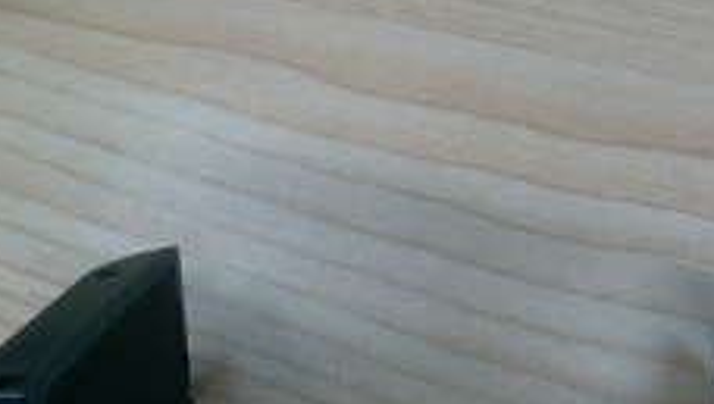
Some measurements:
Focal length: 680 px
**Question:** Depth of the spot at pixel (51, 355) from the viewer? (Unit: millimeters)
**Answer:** Depth: 64 millimeters.

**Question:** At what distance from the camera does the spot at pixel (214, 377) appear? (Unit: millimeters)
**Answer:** Its depth is about 102 millimeters.

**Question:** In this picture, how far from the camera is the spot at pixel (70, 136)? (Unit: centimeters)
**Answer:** Estimated at 13 centimeters.

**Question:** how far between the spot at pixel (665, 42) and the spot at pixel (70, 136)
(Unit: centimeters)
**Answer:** 12 centimeters

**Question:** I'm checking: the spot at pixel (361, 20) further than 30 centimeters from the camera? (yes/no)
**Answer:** No.

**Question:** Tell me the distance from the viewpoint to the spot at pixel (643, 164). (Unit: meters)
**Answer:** 0.12 meters or so.

